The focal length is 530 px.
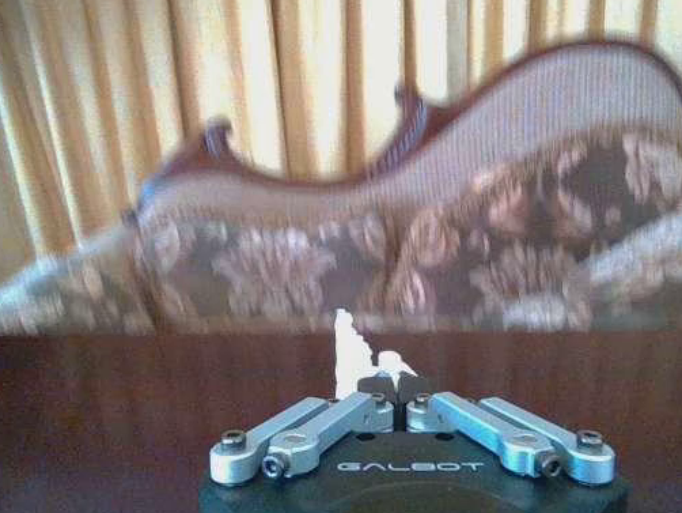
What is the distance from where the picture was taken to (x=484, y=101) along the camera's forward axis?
1511 millimetres

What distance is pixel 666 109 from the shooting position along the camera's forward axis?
141.2 cm

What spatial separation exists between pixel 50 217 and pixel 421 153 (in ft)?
5.468

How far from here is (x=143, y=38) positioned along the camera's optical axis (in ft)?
6.789

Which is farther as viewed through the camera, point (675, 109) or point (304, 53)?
point (304, 53)

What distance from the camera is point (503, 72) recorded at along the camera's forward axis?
148.7 centimetres

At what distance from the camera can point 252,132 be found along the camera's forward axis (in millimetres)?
2140

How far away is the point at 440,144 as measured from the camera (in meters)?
1.546

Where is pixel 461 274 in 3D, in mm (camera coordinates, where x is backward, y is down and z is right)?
(-1316, 44, 301)

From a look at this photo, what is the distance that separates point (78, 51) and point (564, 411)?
7.560 ft

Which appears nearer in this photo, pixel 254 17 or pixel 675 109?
pixel 675 109

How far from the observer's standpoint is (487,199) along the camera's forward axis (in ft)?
4.367

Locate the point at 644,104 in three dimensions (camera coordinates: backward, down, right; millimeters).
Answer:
(-1402, -414, 825)

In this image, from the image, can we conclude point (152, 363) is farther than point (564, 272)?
No

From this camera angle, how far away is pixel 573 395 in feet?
1.117

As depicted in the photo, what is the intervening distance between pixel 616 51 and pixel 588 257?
1.980 ft

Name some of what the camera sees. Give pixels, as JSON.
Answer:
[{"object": "thin white scrap", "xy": [344, 351]}]

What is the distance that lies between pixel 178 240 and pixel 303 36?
3.385 feet
